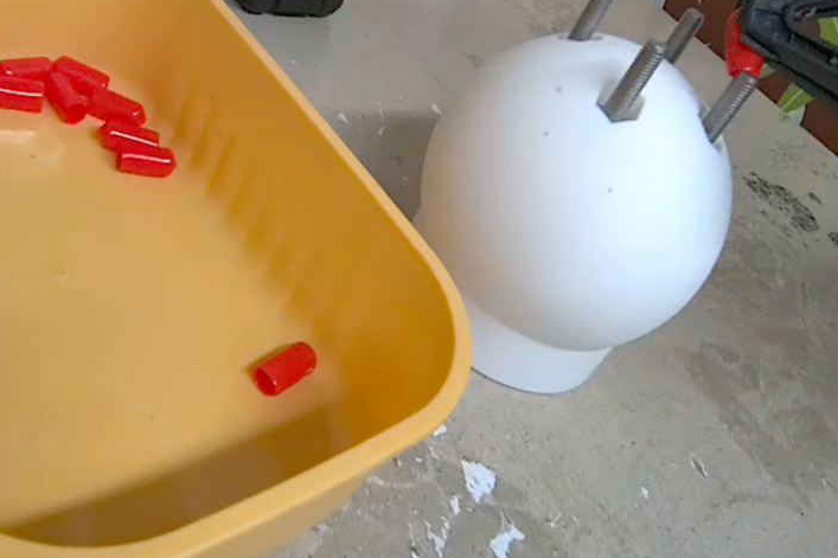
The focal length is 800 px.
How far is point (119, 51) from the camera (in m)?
0.343
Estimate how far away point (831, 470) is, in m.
0.365
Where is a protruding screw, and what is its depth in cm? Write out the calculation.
Position in the image: (625, 96)
Endpoints: (609, 120), (663, 46)
Size in the image = sqrt((663 - 609)**2 + (120 - 46)**2) = 92 px
True size ~ 2.9 cm
Depth = focal length * true size / size in the image = 800 * 2.9 / 92 = 25.2 cm
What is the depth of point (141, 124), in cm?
33.7
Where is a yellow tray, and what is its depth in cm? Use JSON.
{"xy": [80, 461], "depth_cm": 22.9}
